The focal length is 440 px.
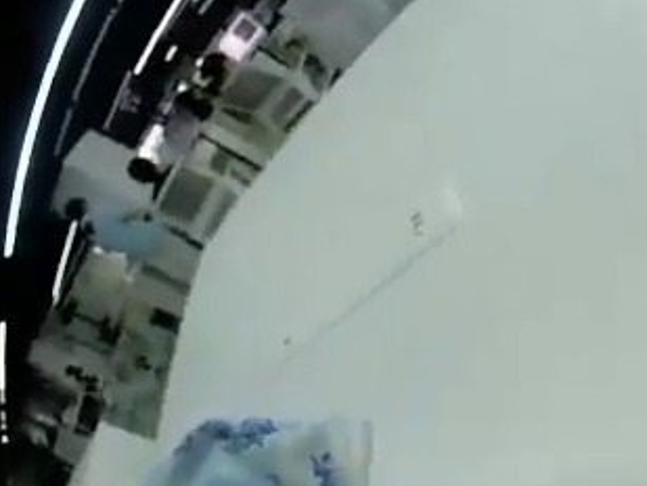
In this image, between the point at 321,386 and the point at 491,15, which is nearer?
the point at 321,386

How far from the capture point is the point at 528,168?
291 mm

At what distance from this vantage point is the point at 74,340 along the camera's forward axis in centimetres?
488.3

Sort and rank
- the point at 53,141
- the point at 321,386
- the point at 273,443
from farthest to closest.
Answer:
1. the point at 53,141
2. the point at 321,386
3. the point at 273,443

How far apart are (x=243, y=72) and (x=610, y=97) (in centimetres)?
262.4

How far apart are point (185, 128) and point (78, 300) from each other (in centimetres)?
293.6

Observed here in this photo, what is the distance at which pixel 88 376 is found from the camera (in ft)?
16.126

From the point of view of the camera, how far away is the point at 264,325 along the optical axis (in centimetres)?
55.8

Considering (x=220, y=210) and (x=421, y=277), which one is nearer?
(x=421, y=277)

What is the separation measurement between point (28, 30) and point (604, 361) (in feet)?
15.209

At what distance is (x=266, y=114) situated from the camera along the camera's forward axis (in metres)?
2.891

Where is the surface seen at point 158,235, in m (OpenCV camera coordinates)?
(-1.390, -0.095, 3.561)

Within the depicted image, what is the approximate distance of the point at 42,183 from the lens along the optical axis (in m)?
4.871

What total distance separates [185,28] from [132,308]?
327.1 centimetres

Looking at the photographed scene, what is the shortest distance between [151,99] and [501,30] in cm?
347.2

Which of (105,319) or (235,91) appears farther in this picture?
(105,319)

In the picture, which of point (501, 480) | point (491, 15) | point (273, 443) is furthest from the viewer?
point (491, 15)

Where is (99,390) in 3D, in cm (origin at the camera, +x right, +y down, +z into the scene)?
(-290.2, 177.1, 491.3)

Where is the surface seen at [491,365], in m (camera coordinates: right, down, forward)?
(0.097, 0.069, 0.237)

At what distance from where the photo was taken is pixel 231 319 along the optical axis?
69.0cm

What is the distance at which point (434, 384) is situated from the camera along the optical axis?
26.7 cm

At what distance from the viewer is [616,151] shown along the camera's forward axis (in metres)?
0.227

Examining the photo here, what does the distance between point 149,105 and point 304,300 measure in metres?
3.429
